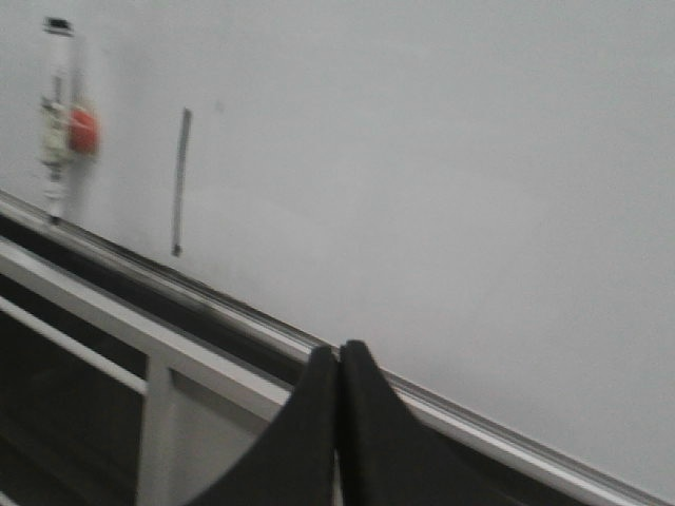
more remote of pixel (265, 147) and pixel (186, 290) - pixel (186, 290)
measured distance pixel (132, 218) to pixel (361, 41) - 20 centimetres
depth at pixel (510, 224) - 24 centimetres
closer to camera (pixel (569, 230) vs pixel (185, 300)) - pixel (569, 230)
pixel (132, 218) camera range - 35 centimetres
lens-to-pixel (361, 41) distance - 25 centimetres
